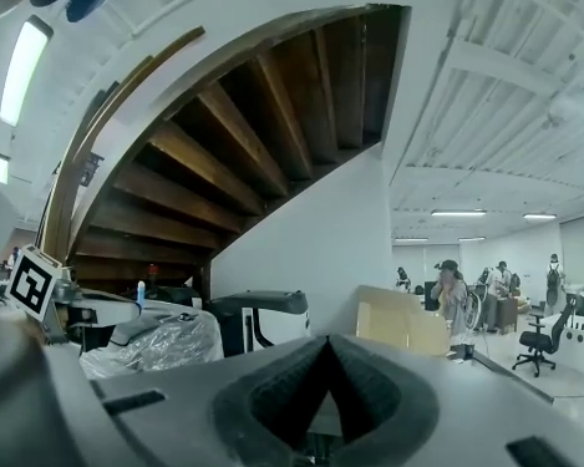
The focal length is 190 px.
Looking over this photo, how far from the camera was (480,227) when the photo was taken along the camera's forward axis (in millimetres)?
3044

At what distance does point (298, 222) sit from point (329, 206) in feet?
1.036

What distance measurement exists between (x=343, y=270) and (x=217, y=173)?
1207 mm

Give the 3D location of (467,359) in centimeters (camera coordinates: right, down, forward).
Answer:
(123.8, 92.7, 81.3)

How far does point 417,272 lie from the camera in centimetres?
417.1

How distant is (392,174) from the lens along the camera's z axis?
1.872 m

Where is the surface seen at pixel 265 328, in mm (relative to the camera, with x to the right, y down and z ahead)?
(-178, 583, 1096)

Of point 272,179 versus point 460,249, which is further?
point 460,249

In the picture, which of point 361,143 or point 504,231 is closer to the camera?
point 361,143

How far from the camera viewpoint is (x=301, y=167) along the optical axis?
4.816 feet

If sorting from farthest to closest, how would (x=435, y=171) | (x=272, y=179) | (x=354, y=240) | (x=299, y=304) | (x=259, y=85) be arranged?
1. (x=435, y=171)
2. (x=354, y=240)
3. (x=272, y=179)
4. (x=299, y=304)
5. (x=259, y=85)

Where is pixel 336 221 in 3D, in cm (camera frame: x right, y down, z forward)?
(39.3, -11.3, 162.0)

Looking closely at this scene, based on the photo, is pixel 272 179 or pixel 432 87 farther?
pixel 272 179

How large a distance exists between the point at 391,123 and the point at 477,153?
4.572 feet

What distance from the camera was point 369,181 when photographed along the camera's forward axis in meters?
1.620

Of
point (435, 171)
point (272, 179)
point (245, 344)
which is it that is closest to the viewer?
point (245, 344)

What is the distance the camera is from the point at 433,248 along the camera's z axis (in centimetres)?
409.6

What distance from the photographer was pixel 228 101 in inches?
31.62

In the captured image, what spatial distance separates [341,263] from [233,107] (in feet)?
4.429

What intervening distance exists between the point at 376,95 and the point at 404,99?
26.2 centimetres

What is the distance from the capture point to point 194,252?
5.881 feet

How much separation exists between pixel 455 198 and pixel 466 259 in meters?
2.439

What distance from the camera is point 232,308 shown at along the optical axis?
1168mm
